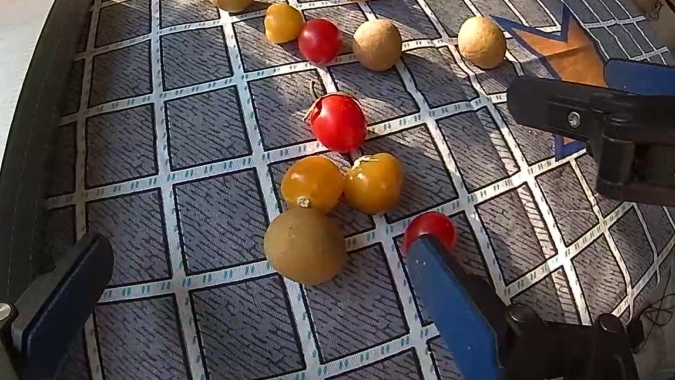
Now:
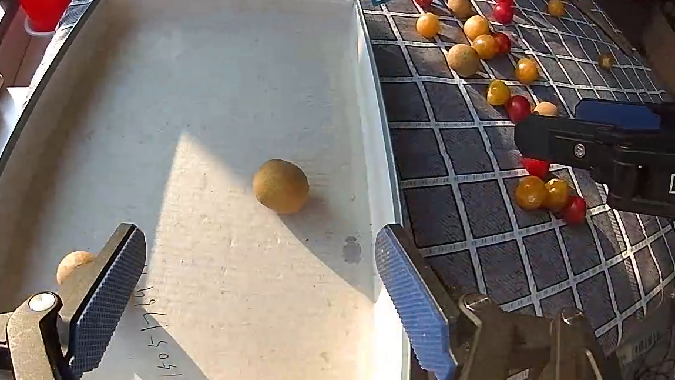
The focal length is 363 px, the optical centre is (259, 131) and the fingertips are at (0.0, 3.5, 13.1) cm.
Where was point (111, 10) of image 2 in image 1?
out of view
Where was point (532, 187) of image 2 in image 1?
[306, 177]
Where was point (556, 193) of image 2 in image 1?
[365, 184]
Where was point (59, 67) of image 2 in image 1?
out of view
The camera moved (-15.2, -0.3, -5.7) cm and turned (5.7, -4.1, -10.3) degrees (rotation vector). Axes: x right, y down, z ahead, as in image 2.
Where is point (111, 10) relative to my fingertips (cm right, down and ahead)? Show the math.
Same point in image 1: out of view, so can't triangulate
Depth by eye ~ 27.5 cm
Right of the camera ~ -12.4 cm
Down from the camera ~ -10.1 cm
Offset = (right, down, depth) - fingertips = (-12.4, -10.1, 27.5) - (0.0, 3.5, 13.1) = (-12.4, -13.6, 14.4) cm
Is that point where the fingertips would close? no
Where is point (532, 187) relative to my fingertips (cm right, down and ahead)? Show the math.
Same point in image 1: (306, 177)
Lens distortion: too large to triangulate
Depth by eye ~ 18.0 cm
Right of the camera ~ 17.2 cm
Down from the camera ~ 3.5 cm
Offset = (right, down, depth) - fingertips = (17.2, 3.5, 18.0) - (0.0, 3.5, 13.1) = (17.2, 0.0, 4.9) cm
Is that point where the fingertips would close? no
